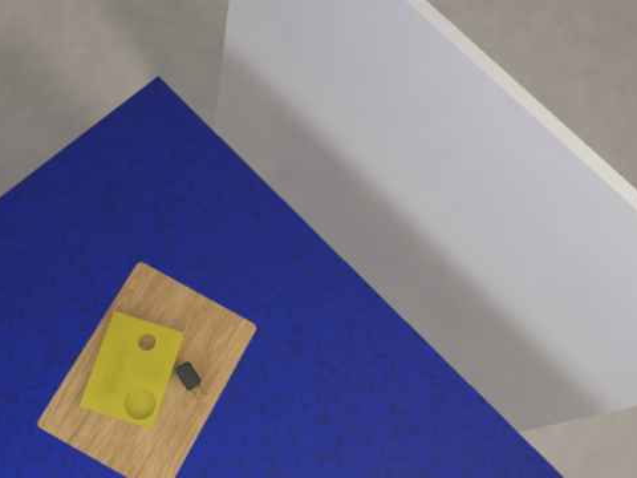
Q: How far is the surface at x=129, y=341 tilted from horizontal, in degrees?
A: 1
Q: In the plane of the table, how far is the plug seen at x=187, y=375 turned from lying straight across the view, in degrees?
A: 54
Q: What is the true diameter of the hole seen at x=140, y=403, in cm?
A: 4.4
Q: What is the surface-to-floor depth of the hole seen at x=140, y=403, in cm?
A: 0.8
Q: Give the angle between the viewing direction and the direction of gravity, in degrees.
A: 21
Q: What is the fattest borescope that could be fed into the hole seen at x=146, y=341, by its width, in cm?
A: 2.5
